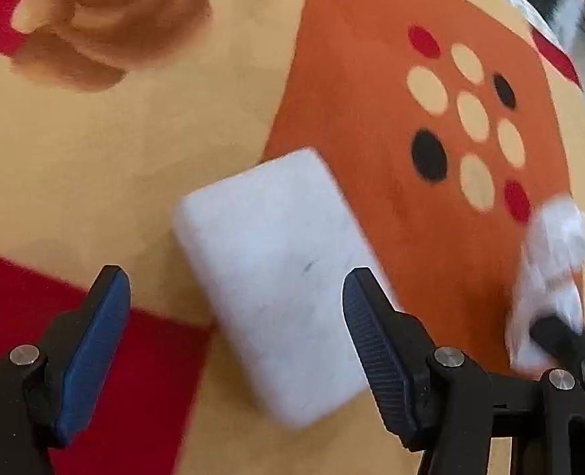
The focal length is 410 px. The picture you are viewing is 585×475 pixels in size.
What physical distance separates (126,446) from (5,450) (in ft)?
0.271

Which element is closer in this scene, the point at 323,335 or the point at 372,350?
the point at 372,350

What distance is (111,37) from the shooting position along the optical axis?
0.532 ft

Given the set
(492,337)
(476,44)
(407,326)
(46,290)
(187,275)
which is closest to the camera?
(407,326)

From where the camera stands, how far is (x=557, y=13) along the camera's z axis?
1.435 meters

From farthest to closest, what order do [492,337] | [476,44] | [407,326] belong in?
[476,44] > [492,337] > [407,326]

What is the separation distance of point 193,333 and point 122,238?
43 millimetres

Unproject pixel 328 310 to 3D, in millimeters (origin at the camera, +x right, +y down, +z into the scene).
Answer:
(12, 25, 138)

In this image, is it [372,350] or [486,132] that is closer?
[372,350]

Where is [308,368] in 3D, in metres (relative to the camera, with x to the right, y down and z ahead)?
(0.006, 0.043, 0.132)

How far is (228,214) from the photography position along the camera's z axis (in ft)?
0.435

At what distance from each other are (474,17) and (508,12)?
0.302 feet

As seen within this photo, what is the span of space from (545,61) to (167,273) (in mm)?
427

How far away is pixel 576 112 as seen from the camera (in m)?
0.347

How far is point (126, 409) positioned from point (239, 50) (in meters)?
0.168

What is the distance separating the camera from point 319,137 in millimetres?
190

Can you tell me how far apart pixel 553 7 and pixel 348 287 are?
2.056 m

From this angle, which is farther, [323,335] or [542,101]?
[542,101]

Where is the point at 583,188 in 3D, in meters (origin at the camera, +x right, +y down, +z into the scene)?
(0.261, -0.031, 0.298)

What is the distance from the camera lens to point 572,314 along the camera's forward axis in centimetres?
16.6

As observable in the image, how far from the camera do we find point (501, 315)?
0.677 feet

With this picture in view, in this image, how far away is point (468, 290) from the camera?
0.200 meters

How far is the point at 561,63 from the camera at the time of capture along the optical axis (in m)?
0.376
